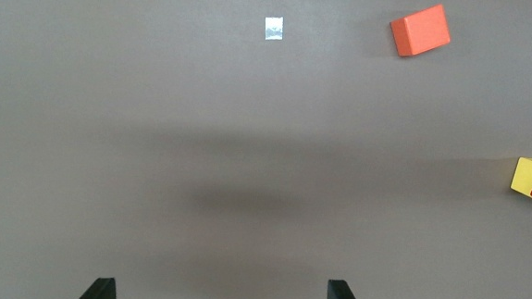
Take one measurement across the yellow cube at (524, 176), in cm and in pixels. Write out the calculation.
Real size ~ 5.2 cm
Edge pixels: (524, 157), (524, 193)
Size in the image = 193 - 157 = 36 px
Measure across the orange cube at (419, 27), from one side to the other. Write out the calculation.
Real size ~ 4.9 cm
Edge pixels: (415, 13), (427, 50)
Size in the image = sqrt((427 - 415)**2 + (50 - 13)**2) = 39 px
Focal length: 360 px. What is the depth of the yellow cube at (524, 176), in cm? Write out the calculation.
Distance = focal length * real size / size in the image = 360 * 5.2 / 36 = 52.0 cm
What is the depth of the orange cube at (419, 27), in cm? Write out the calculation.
Distance = focal length * real size / size in the image = 360 * 4.9 / 39 = 45.2 cm
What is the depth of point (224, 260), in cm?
58.9
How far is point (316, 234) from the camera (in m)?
0.571
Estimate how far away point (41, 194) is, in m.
0.570
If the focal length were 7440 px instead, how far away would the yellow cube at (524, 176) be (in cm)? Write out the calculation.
Distance = focal length * real size / size in the image = 7440 * 5.2 / 36 = 1074.7 cm
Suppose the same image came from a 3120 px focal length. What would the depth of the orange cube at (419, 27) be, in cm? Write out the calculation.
Distance = focal length * real size / size in the image = 3120 * 4.9 / 39 = 392.0 cm
